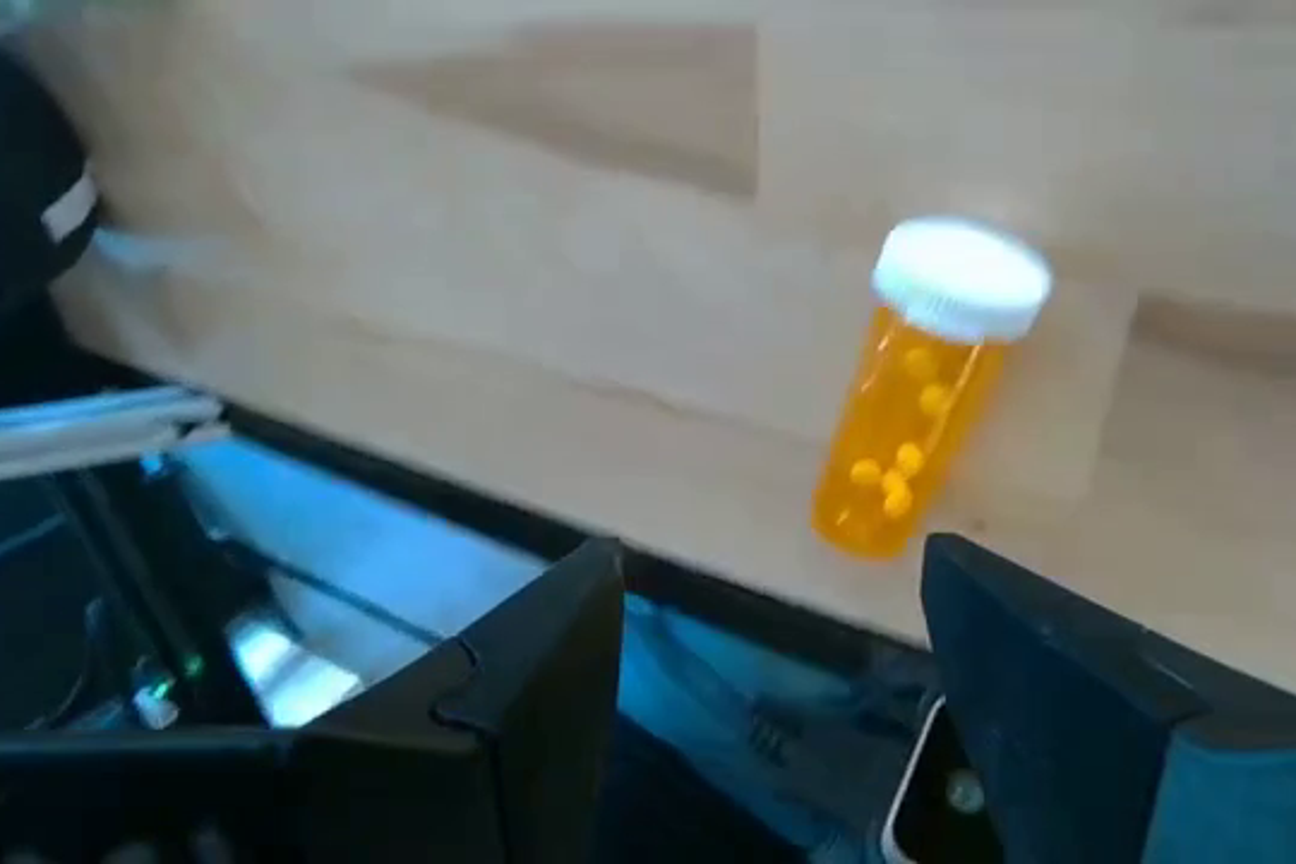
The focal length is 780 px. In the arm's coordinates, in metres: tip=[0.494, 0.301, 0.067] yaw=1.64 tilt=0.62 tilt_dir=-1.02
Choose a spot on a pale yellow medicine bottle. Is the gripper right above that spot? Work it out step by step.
Pale yellow medicine bottle: at (961, 277)
Spot straight below the gripper: (908, 405)
Error right in the image ≈ 0.005 m
Error up in the image ≈ 0.028 m
Image right, in the arm's axes = (cos(yaw), sin(yaw)) = (cos(1.64), sin(1.64)) = (-0.069, 0.998)
Image up, in the arm's axes = (-sin(yaw), cos(yaw)) = (-0.998, -0.069)
Move = error right * image right + error up * image up = 0.005 * (-0.069, 0.998) + 0.028 * (-0.998, -0.069) = (-0.028, 0.003) m
Target = tip + move = (0.494, 0.301) + (-0.028, 0.003) = (0.466, 0.304) m
Length of the move = sqrt((-0.028)^2 + 0.003^2) = 0.028 m
Lined up (within 0.02 m)? 0.028 >= 0.02, so no
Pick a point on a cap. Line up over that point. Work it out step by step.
Cap: at (10, 183)
Spot straight below the gripper: (908, 405)
Error right in the image ≈ -0.286 m
Error up in the image ≈ -0.001 m
Image right, in the arm's axes = (cos(yaw), sin(yaw)) = (cos(1.64), sin(1.64)) = (-0.069, 0.998)
Image up, in the arm's axes = (-sin(yaw), cos(yaw)) = (-0.998, -0.069)
Move = error right * image right + error up * image up = -0.286 * (-0.069, 0.998) + (-0.001) * (-0.998, -0.069) = (0.021, -0.285) m
Target = tip + move = (0.494, 0.301) + (0.021, -0.285) = (0.515, 0.016) m
Length of the move = sqrt(0.021^2 + (-0.285)^2) = 0.286 m
Lined up to begin with (within 0.02 m)? 0.286 >= 0.02, so no
